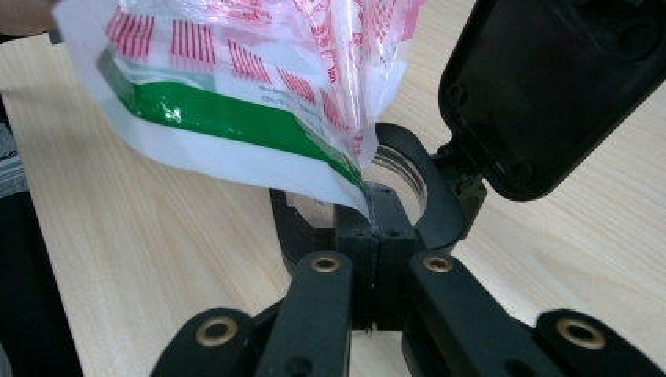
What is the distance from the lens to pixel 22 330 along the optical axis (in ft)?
0.783

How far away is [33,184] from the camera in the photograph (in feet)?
0.792

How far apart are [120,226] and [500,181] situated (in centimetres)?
22.4

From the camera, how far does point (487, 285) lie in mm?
204

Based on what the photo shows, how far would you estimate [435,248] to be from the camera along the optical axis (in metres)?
0.122

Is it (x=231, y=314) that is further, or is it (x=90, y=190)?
(x=90, y=190)

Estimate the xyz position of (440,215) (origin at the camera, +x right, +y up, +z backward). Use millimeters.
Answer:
(42, -11, -134)

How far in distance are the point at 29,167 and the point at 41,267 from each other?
8.0 centimetres

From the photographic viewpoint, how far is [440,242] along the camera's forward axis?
12.5 cm

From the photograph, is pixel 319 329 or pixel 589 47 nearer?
pixel 319 329

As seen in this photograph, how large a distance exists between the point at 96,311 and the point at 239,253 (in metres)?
0.081

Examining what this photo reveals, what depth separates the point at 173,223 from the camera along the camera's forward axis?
224 millimetres

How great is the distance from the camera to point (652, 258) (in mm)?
220

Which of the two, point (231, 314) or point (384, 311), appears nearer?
point (231, 314)

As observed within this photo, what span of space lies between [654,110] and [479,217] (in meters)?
0.249

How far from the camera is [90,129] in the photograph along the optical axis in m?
0.281

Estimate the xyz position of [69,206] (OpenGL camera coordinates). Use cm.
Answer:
(-17.9, -1.3, -23.0)

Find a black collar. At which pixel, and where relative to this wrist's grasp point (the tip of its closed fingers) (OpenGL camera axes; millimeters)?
[440,195], offset (36, 3, -28)
